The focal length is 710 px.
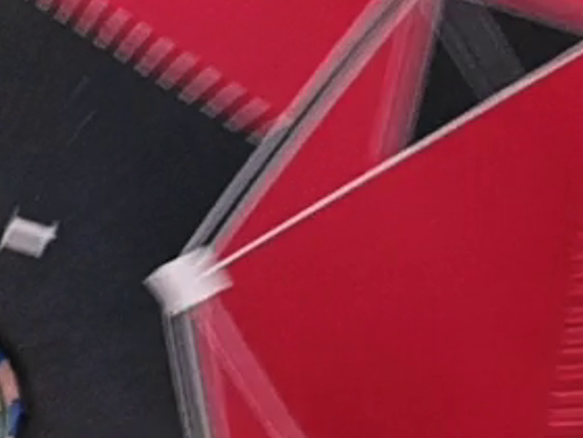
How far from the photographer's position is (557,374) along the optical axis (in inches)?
7.37

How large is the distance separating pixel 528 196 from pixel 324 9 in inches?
3.11

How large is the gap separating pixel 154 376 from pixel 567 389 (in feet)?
0.377

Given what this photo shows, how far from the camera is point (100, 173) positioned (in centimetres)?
18.8

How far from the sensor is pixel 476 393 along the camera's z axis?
186 mm

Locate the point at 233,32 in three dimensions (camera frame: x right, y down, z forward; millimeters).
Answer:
(-17, -52, 193)

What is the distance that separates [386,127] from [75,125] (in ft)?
0.284

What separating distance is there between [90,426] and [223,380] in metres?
0.039

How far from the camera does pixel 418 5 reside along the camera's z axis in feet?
0.645

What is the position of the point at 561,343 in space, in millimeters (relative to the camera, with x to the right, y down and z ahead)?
(76, 36, 188)

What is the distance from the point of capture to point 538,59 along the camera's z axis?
0.645 feet

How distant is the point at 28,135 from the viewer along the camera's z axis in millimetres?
188

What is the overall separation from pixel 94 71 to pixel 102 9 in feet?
0.061

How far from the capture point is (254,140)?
19.1 cm

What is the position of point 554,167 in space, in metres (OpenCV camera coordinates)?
(0.076, -0.015, 0.193)

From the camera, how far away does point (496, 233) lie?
0.626 feet

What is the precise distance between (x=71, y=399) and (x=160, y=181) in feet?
0.209

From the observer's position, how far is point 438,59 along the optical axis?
195mm
